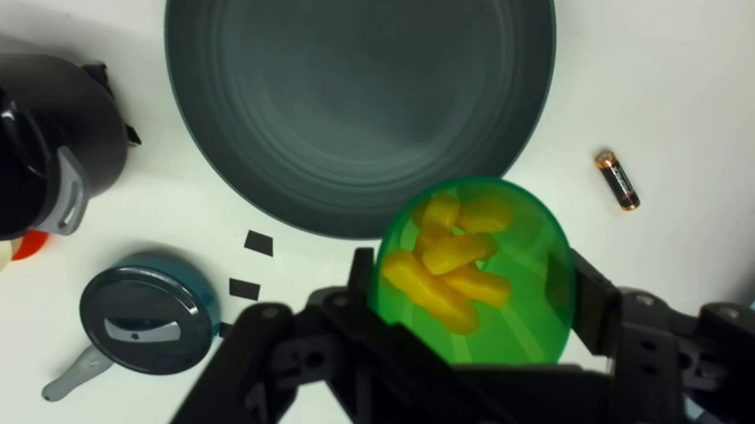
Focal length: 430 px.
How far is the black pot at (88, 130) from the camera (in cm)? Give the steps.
Physical size ≈ 12.1 cm
Edge pixels: (65, 60), (65, 235)
Apparent size = 235 − 60 = 175 px
Depth = focal length × physical size / apparent size = 430 × 12.1 / 175 = 29.7 cm
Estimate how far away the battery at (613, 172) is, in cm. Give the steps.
Physical size ≈ 5.3 cm
Edge pixels: (600, 150), (634, 209)
Apparent size = √((634 − 600)² + (209 − 150)²) = 68 px
Depth = focal length × physical size / apparent size = 430 × 5.3 / 68 = 33.5 cm
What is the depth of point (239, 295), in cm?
38.9
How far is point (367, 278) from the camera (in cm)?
13.5
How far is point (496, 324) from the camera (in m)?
0.161
